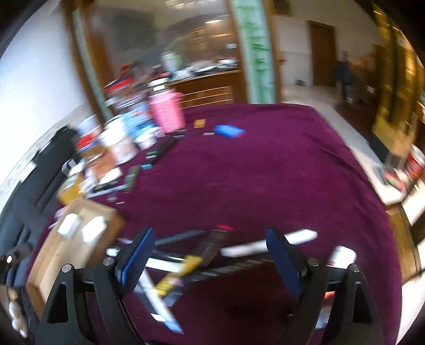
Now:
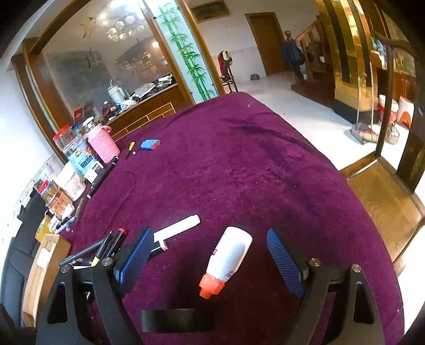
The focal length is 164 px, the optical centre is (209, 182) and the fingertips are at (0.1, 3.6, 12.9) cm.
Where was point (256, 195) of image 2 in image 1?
[347, 224]
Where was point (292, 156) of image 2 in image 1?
[368, 199]
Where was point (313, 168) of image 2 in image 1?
[379, 213]
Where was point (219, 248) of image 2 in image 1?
[339, 262]
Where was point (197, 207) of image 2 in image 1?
[303, 221]
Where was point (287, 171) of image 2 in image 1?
[364, 209]
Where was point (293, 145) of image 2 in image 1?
[367, 188]
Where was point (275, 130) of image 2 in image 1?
[356, 169]
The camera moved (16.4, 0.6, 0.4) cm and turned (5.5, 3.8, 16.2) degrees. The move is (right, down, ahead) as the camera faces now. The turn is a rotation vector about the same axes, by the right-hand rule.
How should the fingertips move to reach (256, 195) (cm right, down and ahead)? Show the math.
In image 1: (347, 224)
Lens distortion: too large to triangulate
Estimated depth ≈ 19.2 cm
Right of the camera ≈ 5.7 cm
Down from the camera ≈ 1.6 cm
Offset = (right, down, depth) - fingertips = (5.7, 1.6, 19.2) - (0.1, 3.6, 12.9) = (5.6, -2.0, 6.3) cm
Would closing now pinch that exact spot? no
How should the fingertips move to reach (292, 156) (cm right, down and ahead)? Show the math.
In image 1: (368, 199)
Lens distortion: too large to triangulate
Estimated depth ≈ 20.4 cm
Right of the camera ≈ 11.5 cm
Down from the camera ≈ -3.6 cm
Offset = (right, down, depth) - fingertips = (11.5, -3.6, 20.4) - (0.1, 3.6, 12.9) = (11.4, -7.2, 7.5) cm
Would closing now pinch that exact spot? no
